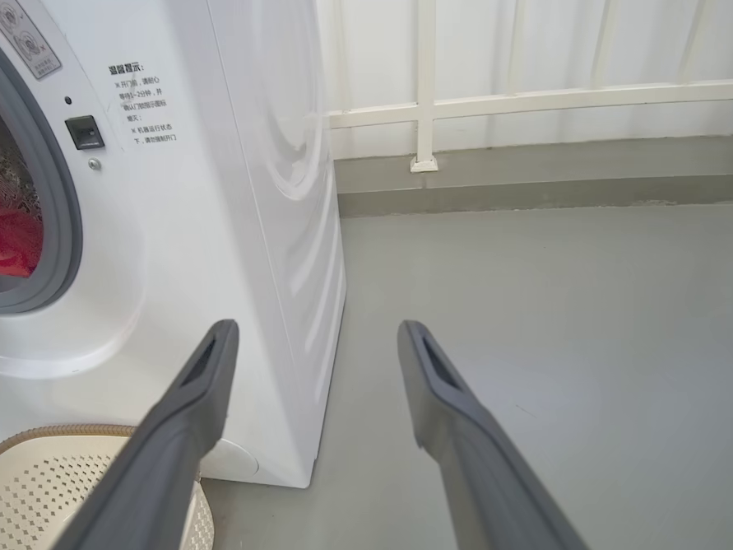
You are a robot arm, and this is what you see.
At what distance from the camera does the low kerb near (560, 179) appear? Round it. 107 cm
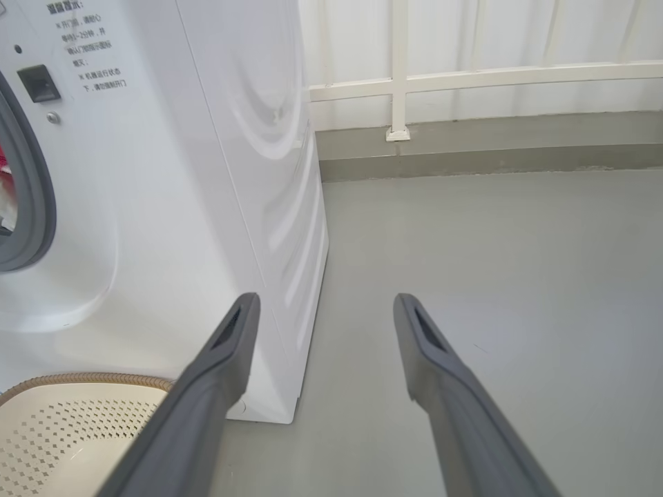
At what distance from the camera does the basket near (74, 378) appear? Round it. 41 cm
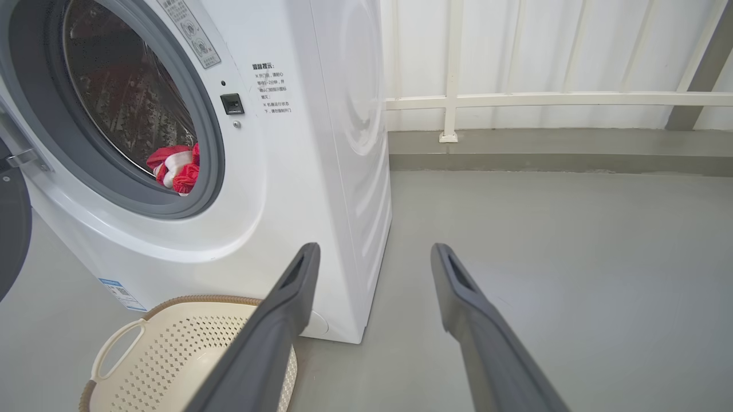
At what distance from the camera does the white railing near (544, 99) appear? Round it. 103 cm
